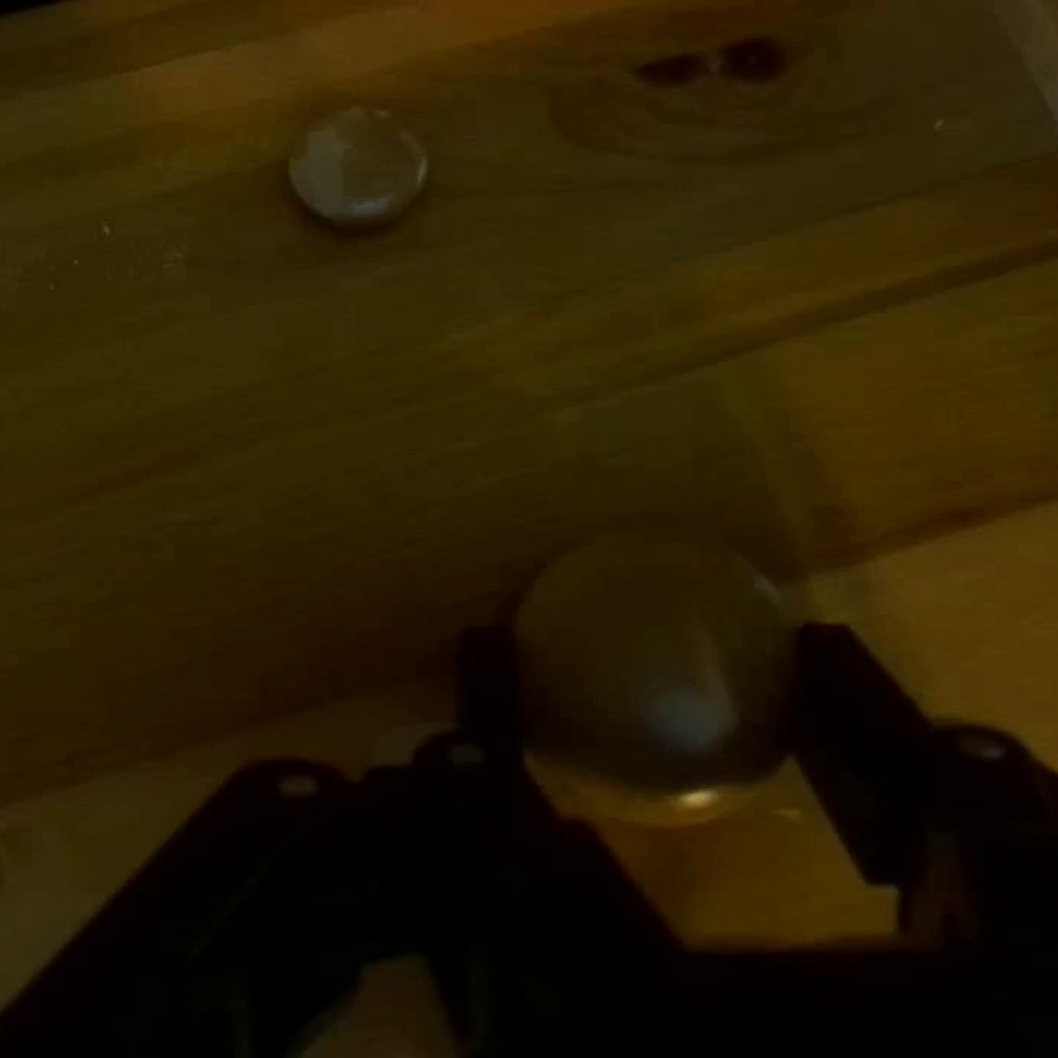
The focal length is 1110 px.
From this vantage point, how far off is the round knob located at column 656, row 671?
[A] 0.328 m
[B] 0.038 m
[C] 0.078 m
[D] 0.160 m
D
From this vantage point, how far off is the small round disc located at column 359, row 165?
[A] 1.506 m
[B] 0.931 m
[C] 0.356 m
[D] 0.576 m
C
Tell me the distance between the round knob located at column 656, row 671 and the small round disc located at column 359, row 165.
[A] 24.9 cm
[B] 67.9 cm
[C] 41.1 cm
A
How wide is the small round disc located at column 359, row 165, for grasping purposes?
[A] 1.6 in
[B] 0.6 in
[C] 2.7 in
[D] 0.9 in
A
